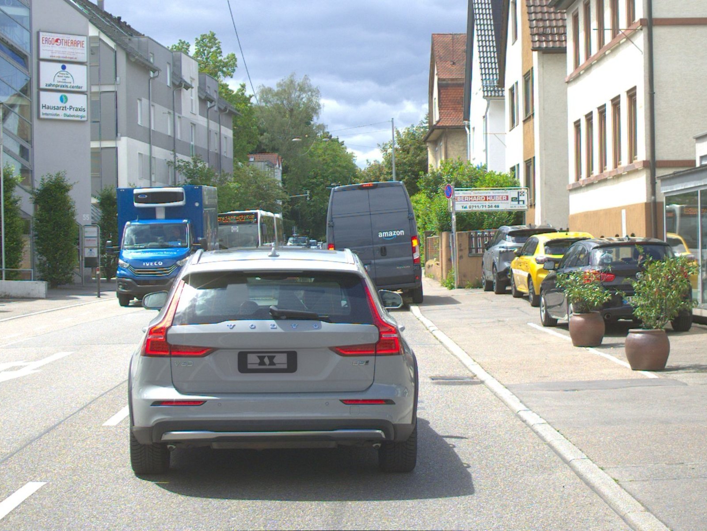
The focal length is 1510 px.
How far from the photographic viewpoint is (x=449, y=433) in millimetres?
12216

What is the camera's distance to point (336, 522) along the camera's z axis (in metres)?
8.40

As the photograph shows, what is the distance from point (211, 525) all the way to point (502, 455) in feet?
10.5

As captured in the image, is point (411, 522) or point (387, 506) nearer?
point (411, 522)

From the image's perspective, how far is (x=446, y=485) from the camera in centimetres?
950

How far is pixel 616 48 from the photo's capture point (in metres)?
36.1

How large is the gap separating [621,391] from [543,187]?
32.6 meters

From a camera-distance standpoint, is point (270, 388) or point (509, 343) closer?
point (270, 388)

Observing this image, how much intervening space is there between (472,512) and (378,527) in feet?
2.44

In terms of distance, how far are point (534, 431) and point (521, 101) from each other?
4355 centimetres

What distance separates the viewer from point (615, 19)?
36113mm

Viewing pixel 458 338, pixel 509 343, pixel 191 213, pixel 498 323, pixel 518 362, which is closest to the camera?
pixel 518 362

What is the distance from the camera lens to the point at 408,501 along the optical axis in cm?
903

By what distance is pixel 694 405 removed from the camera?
1373 centimetres

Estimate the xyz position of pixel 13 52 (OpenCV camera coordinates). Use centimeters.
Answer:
(-1220, -755, 5413)

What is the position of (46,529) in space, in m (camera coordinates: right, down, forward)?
(-1.65, 1.41, 8.13)

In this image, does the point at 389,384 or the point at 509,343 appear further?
the point at 509,343

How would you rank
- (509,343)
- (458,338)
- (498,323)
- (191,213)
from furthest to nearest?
(191,213) > (498,323) > (458,338) > (509,343)

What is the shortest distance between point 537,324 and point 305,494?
1739 centimetres

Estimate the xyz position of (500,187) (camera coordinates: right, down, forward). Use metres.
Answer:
(4.94, -2.59, 51.05)

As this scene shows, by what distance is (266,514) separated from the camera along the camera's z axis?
28.1 ft

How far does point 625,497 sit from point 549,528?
935 mm

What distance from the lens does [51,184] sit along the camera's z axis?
5511 cm
